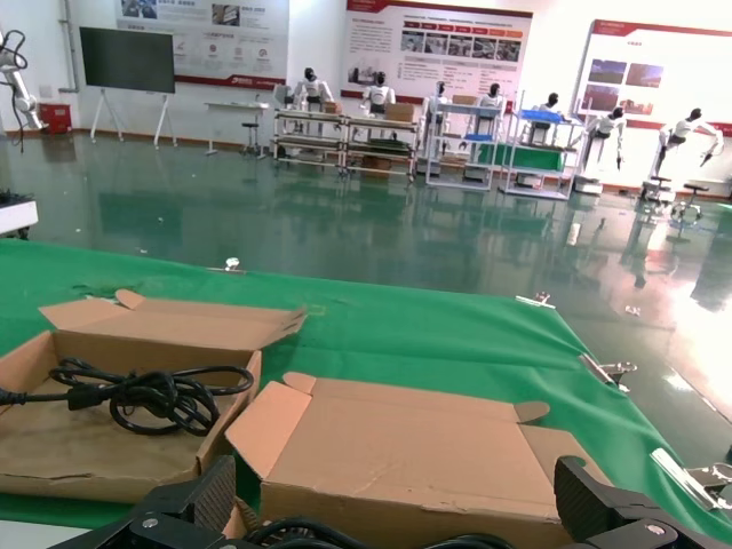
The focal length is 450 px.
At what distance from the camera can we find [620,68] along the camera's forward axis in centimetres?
556.3

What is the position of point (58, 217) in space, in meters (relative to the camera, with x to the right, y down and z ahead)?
(-2.395, -0.461, 3.431)

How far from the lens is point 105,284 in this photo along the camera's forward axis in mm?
746

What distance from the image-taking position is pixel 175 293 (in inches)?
29.54

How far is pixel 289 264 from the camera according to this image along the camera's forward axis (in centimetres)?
307.1

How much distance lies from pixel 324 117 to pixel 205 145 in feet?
6.345

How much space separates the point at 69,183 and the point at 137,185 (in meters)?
0.609

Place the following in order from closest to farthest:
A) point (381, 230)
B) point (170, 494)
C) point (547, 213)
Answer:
point (170, 494) → point (381, 230) → point (547, 213)

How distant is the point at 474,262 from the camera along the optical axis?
3.423 meters

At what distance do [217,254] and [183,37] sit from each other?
13.505 ft

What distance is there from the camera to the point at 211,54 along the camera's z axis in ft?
18.843

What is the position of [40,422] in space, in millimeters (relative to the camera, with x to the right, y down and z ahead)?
(-318, 141, 430)

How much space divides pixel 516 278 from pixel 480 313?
102.58 inches

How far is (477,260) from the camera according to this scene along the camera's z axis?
346.0cm

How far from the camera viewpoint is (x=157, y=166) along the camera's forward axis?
5.199 meters

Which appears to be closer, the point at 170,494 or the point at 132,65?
the point at 170,494

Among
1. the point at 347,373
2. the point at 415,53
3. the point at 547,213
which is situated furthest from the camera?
the point at 415,53

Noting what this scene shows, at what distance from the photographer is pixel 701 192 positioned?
233.10 inches

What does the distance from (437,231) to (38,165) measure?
168.10 inches

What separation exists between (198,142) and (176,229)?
3296 millimetres

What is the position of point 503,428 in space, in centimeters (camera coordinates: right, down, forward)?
(14.0, 15.6, 46.1)

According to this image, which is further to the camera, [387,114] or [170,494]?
[387,114]

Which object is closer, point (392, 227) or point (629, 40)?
point (392, 227)
